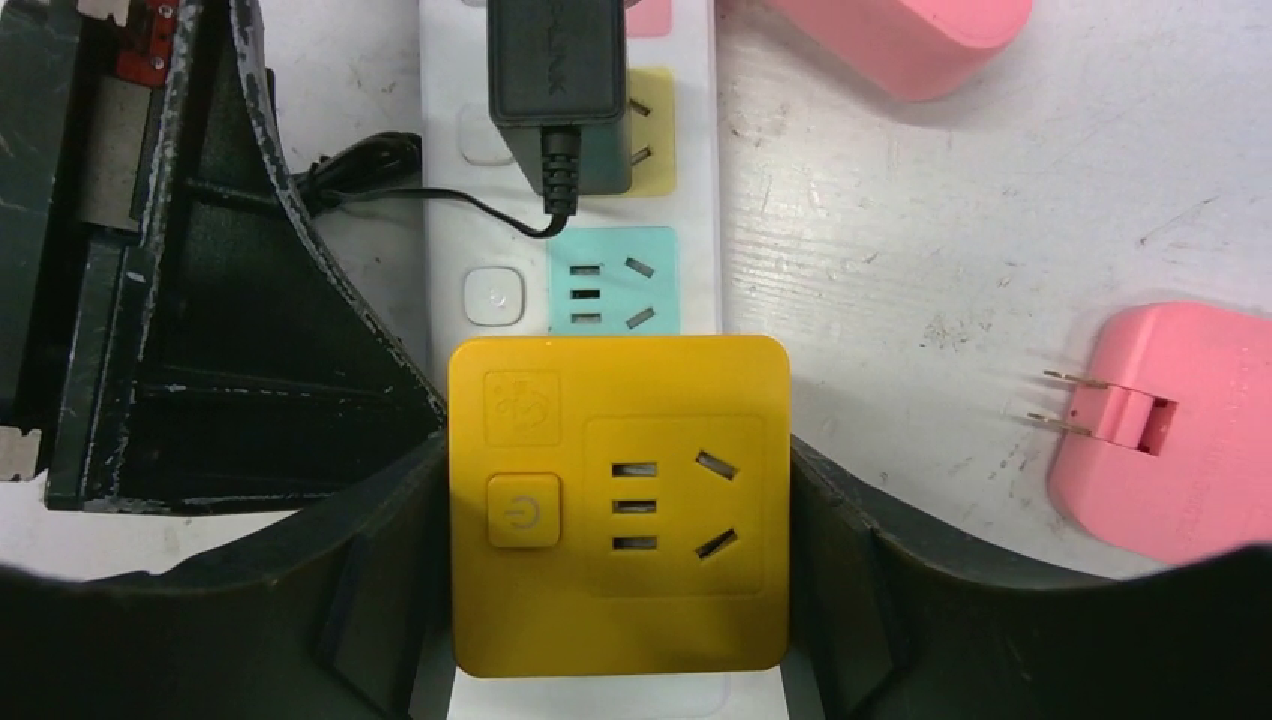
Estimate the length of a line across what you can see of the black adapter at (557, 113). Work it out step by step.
Actual span ≈ 2.6 cm
Endpoints: (490, 115), (626, 111)
Span in the image = √((626 − 490)² + (115 − 111)²) = 136 px
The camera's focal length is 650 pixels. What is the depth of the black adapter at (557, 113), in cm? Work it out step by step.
Distance = focal length × actual span ÷ span in the image = 650 × 2.6 ÷ 136 = 12.4 cm
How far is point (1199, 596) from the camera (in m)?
0.04
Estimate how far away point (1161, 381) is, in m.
0.16
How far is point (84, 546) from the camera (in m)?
0.25
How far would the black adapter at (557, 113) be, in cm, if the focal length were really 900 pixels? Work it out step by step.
Distance = focal length × actual span ÷ span in the image = 900 × 2.6 ÷ 136 = 17.2 cm
